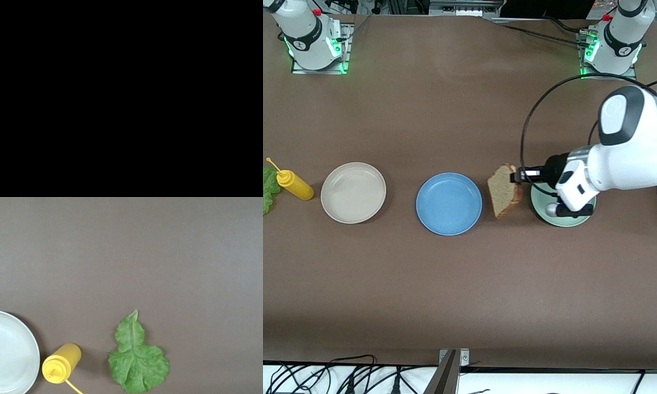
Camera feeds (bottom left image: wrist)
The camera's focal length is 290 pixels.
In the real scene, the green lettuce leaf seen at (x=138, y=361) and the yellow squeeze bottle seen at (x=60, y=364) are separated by 188 millimeters, point to point.
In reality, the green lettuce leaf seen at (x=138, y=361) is 96 millimeters wide.
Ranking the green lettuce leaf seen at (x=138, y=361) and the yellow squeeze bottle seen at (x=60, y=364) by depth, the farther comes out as the green lettuce leaf.
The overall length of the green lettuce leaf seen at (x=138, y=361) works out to 142 millimeters.
